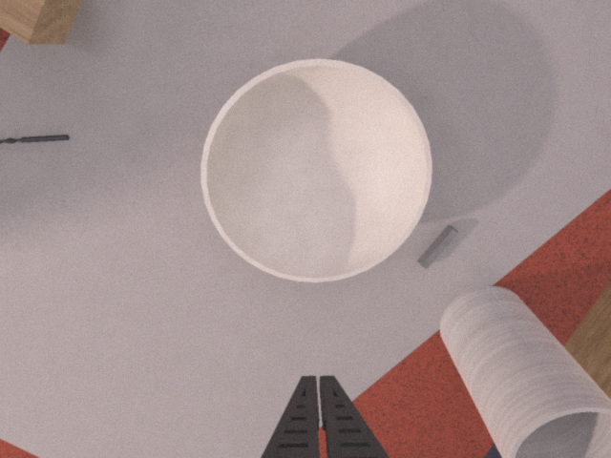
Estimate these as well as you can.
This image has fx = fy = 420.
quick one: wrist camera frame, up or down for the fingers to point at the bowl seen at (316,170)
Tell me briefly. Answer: Up, in its own frame.
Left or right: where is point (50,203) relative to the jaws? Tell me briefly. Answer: Going by the photo, left.
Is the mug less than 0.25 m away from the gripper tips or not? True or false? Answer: true
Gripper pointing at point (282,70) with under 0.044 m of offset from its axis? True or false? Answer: false
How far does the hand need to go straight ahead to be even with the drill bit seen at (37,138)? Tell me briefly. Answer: 0.152 m.
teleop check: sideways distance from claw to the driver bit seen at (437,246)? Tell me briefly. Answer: From here, 0.090 m to the right.
